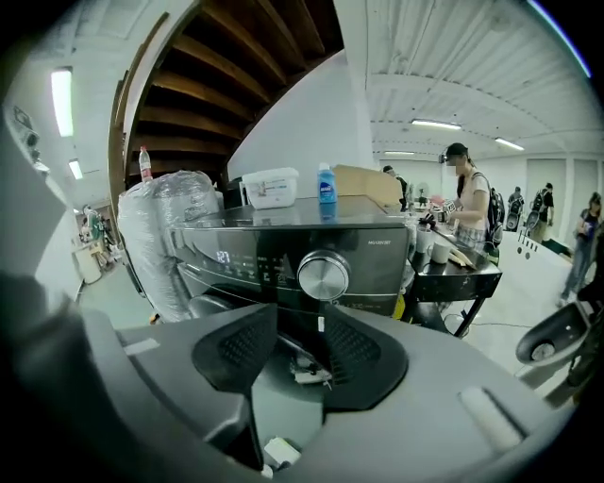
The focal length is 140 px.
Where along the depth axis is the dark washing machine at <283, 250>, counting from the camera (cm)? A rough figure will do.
19 centimeters
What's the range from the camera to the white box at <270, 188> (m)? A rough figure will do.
0.39 meters
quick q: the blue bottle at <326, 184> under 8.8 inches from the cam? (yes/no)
No
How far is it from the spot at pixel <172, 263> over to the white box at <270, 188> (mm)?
668 millimeters
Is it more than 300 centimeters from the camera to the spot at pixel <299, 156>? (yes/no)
No
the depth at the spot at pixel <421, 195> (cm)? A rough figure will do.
498 centimeters
